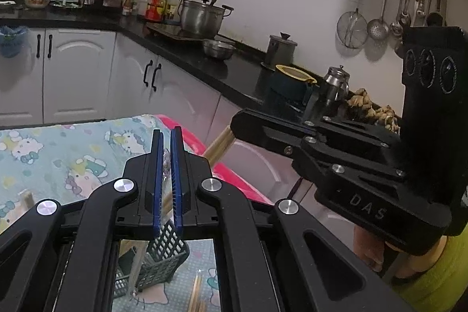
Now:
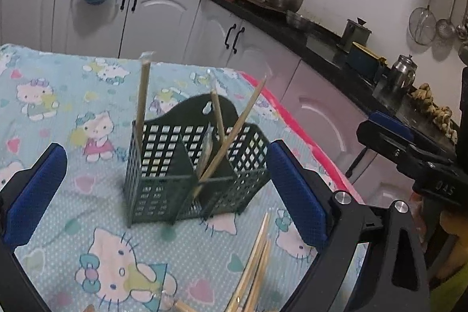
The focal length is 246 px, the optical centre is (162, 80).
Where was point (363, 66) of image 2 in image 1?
[290, 90]
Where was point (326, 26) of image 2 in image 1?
[249, 43]
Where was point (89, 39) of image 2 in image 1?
[11, 92]
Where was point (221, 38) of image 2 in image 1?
[139, 76]
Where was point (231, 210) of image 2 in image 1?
[160, 281]
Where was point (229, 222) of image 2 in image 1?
[159, 293]
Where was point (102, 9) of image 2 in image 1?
[18, 60]
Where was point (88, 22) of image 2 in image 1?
[7, 75]
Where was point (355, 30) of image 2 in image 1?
[279, 46]
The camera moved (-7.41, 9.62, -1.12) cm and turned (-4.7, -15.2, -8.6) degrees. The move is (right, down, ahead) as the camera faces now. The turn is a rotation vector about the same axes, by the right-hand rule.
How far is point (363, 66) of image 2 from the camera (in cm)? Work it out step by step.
Same point in image 1: (290, 90)
Lens distortion: too large to triangulate
Estimated depth ~ 57.0 cm
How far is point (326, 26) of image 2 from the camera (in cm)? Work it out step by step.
Same point in image 1: (249, 43)
Lens distortion: too large to triangulate
Estimated depth ~ 111.5 cm
